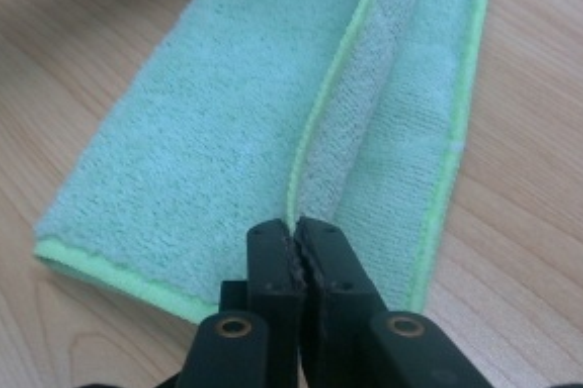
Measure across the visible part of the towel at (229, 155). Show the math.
True span ~ 13.9 cm
Edge pixels: (84, 155), (460, 155)
Span in the image = 460 - 84 = 376 px
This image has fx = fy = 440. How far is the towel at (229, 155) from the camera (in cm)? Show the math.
Distance = focal length * true span / span in the image = 440 * 13.9 / 376 = 16.3 cm
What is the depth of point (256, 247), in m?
0.094
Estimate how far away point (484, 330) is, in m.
0.129
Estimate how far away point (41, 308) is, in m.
0.152
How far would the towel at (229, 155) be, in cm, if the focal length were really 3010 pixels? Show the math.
Distance = focal length * true span / span in the image = 3010 * 13.9 / 376 = 111.3 cm
